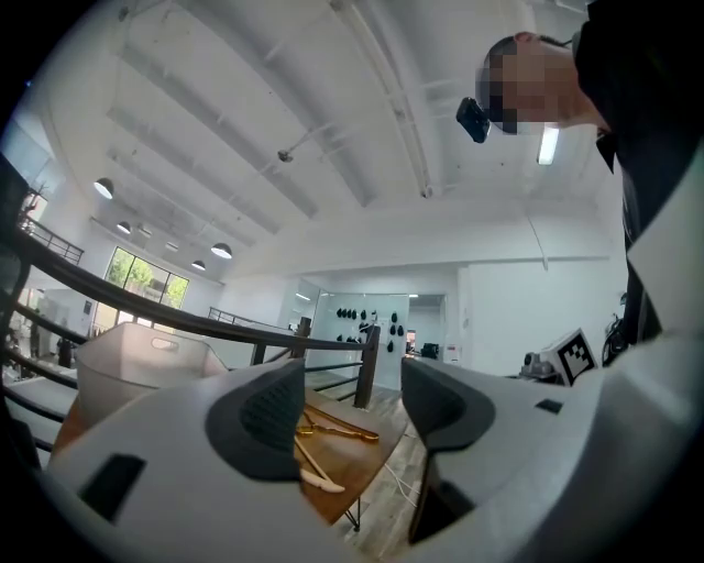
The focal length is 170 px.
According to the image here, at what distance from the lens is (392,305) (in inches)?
165.84

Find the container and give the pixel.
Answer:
(132,357)

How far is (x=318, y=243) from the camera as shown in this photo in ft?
11.215

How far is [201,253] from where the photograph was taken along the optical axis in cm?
489.6

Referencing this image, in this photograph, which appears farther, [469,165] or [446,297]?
[446,297]

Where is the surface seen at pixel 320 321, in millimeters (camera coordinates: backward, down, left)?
(-4851, 1295, 966)

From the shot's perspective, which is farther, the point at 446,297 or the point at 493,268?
the point at 446,297

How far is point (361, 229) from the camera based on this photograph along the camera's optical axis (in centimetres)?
298.0

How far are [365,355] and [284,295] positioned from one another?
2.614 meters

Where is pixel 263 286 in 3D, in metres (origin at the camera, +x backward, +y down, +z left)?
(-4.303, 0.213, 2.499)

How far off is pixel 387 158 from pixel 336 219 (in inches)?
64.44

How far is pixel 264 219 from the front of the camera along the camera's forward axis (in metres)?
4.136

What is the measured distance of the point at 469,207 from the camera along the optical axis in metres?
2.116

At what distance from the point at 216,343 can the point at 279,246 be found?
3.060 metres

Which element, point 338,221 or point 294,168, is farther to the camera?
point 338,221

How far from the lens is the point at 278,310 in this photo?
365.9cm

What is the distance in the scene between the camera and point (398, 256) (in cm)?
239.6

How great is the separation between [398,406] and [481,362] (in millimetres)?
1655
